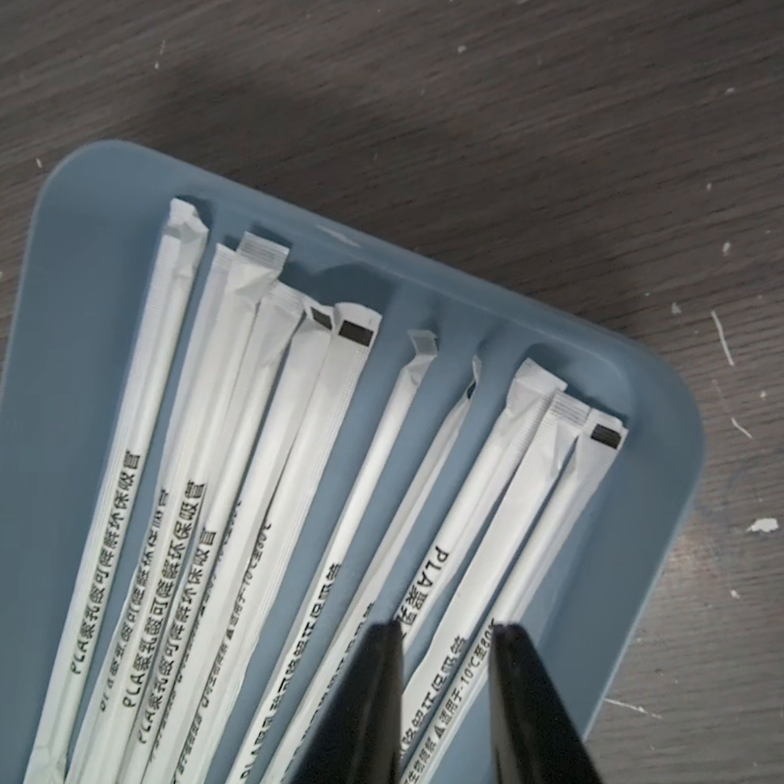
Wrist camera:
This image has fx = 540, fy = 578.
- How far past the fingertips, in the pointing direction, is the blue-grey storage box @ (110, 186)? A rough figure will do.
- 0.09 m
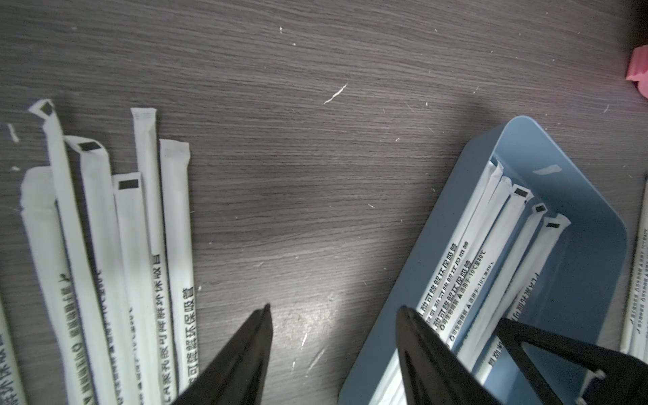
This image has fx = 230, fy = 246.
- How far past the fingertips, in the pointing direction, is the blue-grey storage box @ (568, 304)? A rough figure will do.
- 0.09 m
